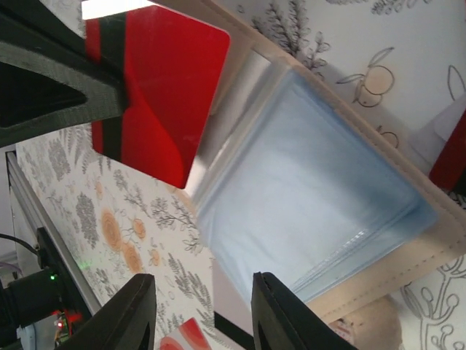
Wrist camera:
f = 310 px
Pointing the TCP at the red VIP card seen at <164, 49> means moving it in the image up.
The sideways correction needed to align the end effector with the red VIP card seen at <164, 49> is 1.6cm to the left.
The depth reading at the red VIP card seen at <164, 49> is 11.0cm.
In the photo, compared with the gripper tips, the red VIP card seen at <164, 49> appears higher.
